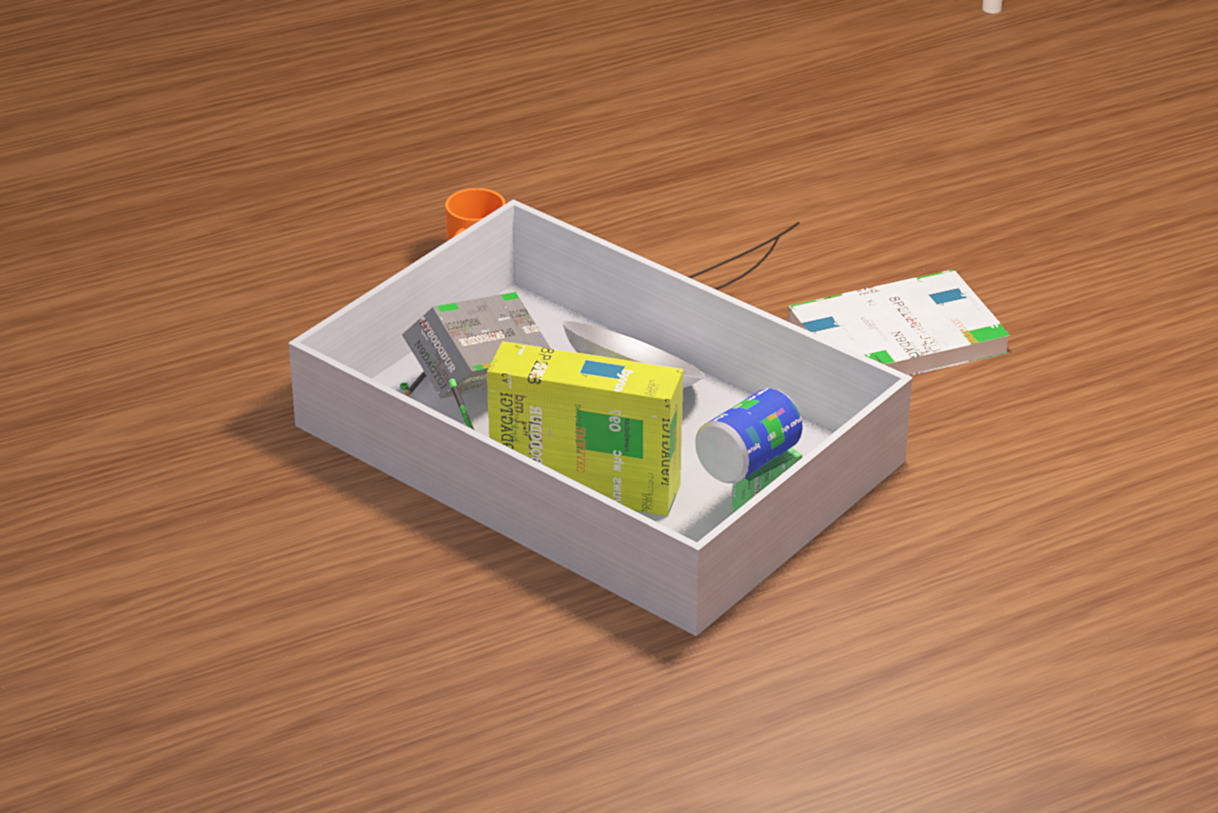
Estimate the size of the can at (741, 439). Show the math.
Actual size ≈ 12.6 cm
Edge pixels: (701, 464), (796, 406)
Apparent size = √((796 - 701)² + (464 - 406)²) = 111 px
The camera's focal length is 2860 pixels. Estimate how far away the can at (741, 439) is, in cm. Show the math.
Depth = focal length · actual size / apparent size = 2860 · 12.6 / 111 = 324.6 cm
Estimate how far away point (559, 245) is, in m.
3.541
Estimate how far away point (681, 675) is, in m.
3.037
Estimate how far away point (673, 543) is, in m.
3.039
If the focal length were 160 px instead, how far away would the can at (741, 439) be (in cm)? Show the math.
Depth = focal length · actual size / apparent size = 160 · 12.6 / 111 = 18.2 cm
